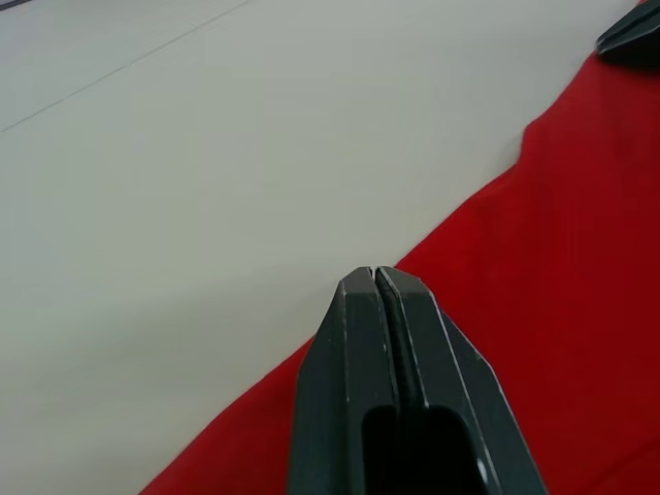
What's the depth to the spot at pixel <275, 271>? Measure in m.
0.109 m

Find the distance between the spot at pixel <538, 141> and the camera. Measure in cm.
14.5 cm

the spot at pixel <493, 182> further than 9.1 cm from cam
yep

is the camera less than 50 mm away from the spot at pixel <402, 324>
nope

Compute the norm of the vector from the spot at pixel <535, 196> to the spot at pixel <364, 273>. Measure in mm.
72 mm

